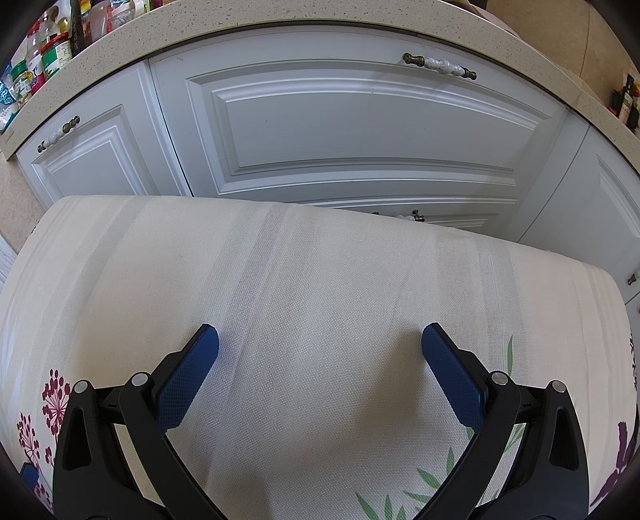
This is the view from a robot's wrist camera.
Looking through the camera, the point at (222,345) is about 10.6 cm away.
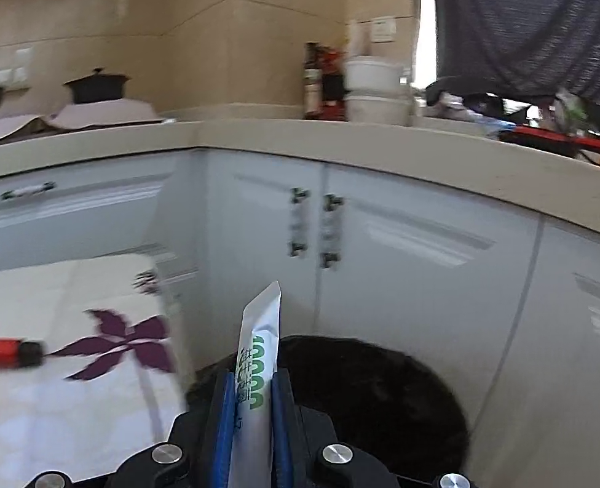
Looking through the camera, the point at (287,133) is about 61.1 cm away.
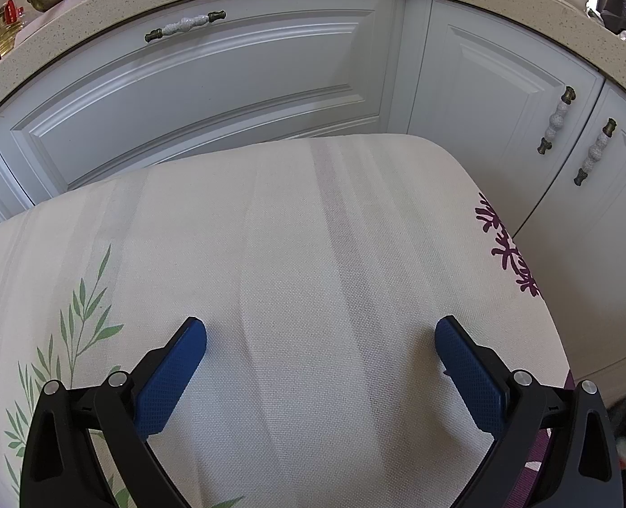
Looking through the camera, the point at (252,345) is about 11.0 cm away.
